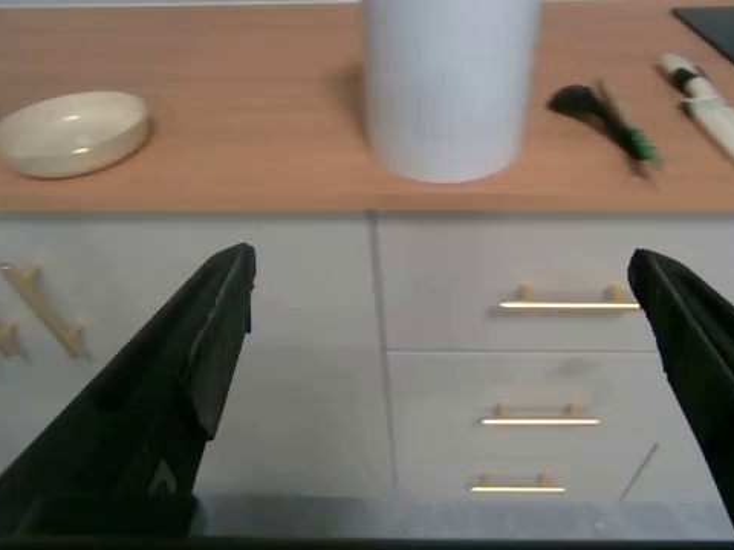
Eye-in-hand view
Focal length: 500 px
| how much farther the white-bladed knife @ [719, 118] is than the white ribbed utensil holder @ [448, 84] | 5.5 centimetres |
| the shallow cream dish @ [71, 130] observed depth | 50.7 centimetres |
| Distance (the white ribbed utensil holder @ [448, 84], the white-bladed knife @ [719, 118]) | 26.3 centimetres |
